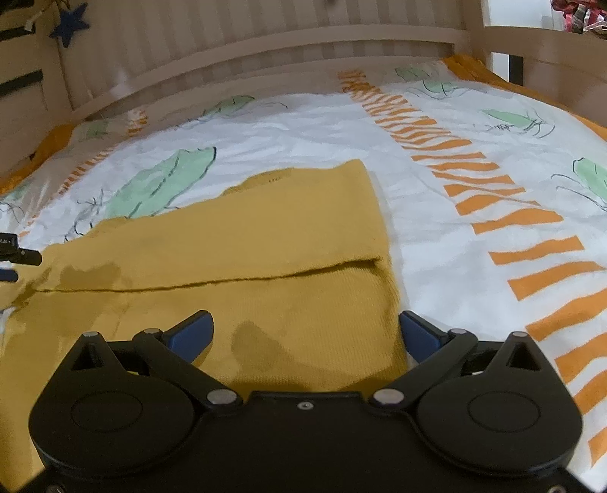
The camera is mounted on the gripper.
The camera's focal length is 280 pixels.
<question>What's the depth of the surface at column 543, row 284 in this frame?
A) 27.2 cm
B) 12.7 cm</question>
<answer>B</answer>
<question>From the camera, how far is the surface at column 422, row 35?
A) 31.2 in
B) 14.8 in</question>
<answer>A</answer>
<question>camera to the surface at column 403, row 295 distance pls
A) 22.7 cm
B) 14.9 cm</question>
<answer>B</answer>
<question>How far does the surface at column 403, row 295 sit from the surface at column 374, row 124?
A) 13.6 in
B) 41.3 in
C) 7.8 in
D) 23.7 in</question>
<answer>A</answer>
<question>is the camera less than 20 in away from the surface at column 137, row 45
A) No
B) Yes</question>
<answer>A</answer>
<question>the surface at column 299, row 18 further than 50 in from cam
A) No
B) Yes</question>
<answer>A</answer>
